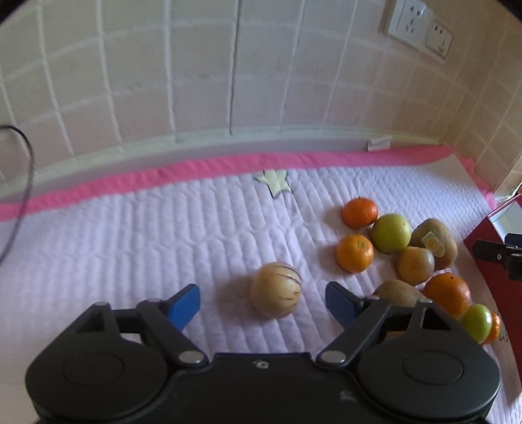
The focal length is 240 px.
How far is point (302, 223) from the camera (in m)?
0.26
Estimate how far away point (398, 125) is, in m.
0.39
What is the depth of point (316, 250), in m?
0.24
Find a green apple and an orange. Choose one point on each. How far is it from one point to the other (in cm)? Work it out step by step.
Green apple: at (390, 230), depth: about 23.4 cm
Orange: at (354, 253), depth: about 22.0 cm
Offset in the image plane: about 5.4 cm
Depth offset = 23.4 - 22.0 = 1.4 cm
Distance = sqrt(offset in the image plane^2 + depth offset^2) = sqrt(5.4^2 + 1.4^2) = 5.6 cm
